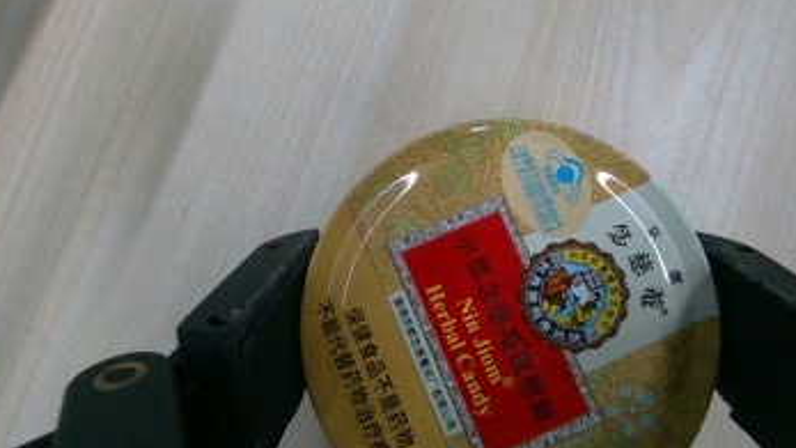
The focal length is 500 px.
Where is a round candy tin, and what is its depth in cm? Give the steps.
Location: (512, 327)
Endpoints: (303, 312), (716, 312)
Size in the image = 716 - 303 = 413 px
Physical size ≈ 6.6 cm
Distance from the camera = focal length * physical size / size in the image = 500 * 6.6 / 413 = 8.0 cm
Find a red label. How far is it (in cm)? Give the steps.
Location: (512, 373)
Endpoints: (448, 232), (540, 435)
Size in the image = sqrt((540 - 448)^2 + (435 - 232)^2) = 223 px
Physical size ≈ 3.4 cm
Distance from the camera = focal length * physical size / size in the image = 500 * 3.4 / 223 = 7.6 cm
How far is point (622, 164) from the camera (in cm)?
8.3
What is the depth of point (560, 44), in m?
0.126
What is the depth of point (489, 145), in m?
0.082
